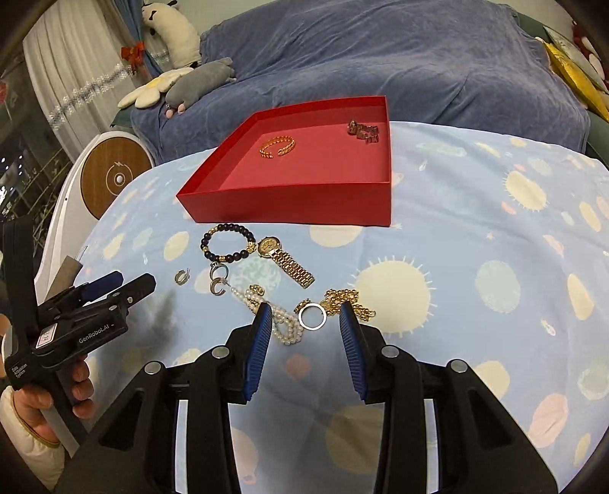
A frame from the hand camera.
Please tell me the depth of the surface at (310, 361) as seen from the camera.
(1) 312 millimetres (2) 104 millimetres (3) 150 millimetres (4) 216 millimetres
3
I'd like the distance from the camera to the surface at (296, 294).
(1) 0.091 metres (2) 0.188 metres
2
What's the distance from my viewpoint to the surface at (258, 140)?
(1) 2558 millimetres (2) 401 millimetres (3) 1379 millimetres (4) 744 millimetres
2
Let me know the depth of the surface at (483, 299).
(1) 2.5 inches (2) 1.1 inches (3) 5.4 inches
3
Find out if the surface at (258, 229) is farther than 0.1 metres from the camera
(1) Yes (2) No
1
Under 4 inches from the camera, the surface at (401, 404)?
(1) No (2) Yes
2
